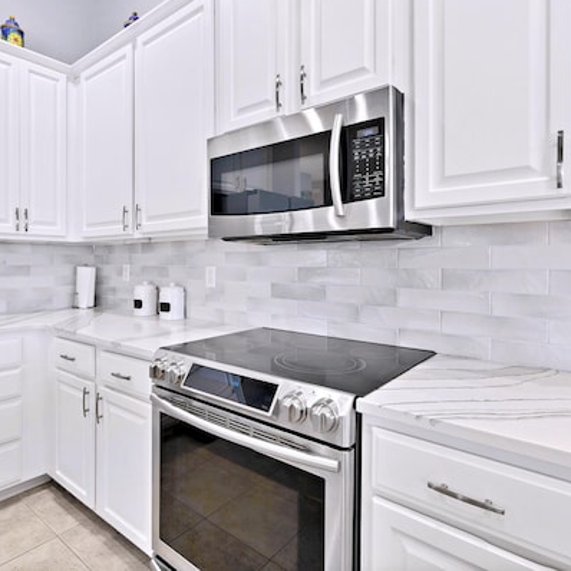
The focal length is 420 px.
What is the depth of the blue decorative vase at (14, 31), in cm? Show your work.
Endpoints: (12, 15), (12, 44)
True size ≈ 16.9 cm
Apparent size = 44 - 15 = 29 px
Depth = focal length · true size / apparent size = 420 · 16.9 / 29 = 244.8 cm
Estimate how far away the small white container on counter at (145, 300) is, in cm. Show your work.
Endpoints: (144, 281), (144, 316)
True size ≈ 20.7 cm
Apparent size = 316 - 281 = 35 px
Depth = focal length · true size / apparent size = 420 · 20.7 / 35 = 248.4 cm
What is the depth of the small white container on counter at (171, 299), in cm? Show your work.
Endpoints: (173, 282), (172, 321)
True size ≈ 21.1 cm
Apparent size = √((173 - 172)² + (321 - 282)²) = 39 px
Depth = focal length · true size / apparent size = 420 · 21.1 / 39 = 227.2 cm
